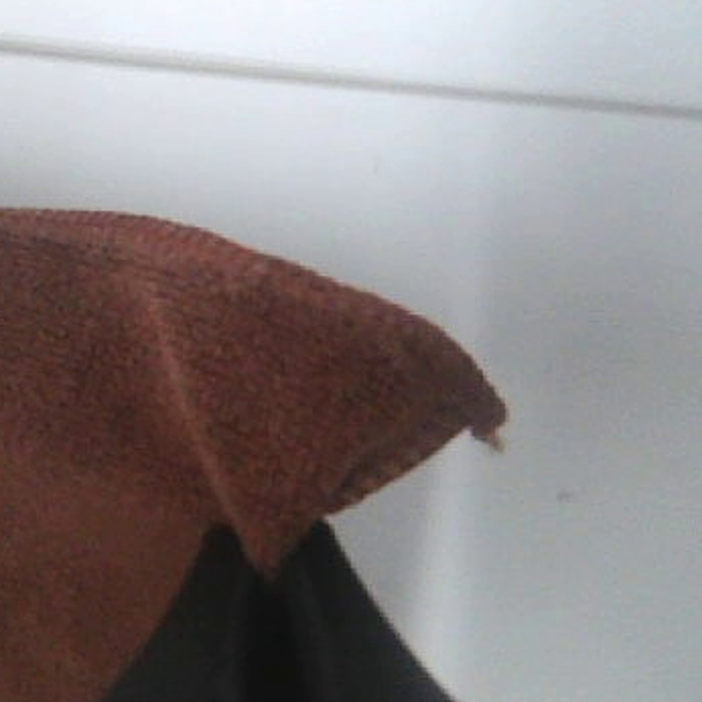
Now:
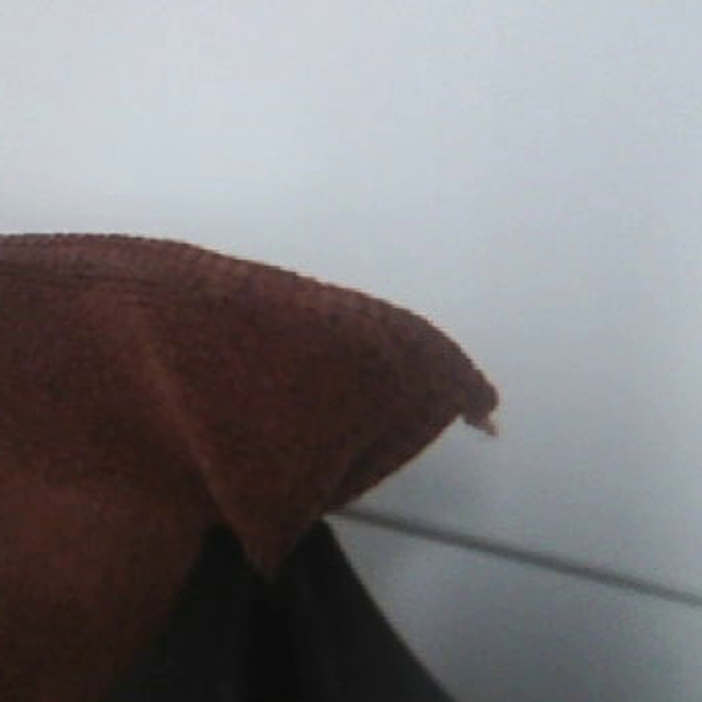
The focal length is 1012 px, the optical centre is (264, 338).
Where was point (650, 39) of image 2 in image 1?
out of view
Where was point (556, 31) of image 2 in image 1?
out of view
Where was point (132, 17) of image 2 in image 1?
out of view
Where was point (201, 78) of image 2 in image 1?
out of view
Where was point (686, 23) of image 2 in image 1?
out of view
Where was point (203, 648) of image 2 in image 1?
on the gripper
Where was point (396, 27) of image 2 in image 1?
out of view
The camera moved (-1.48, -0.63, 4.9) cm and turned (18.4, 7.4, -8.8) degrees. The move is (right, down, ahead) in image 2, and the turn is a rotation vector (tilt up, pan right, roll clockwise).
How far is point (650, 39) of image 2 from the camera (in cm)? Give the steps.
Same point in image 1: out of view, so can't triangulate
Depth ~ 24.7 cm
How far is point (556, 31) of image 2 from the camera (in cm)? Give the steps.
Same point in image 1: out of view, so can't triangulate
Depth ~ 24.4 cm
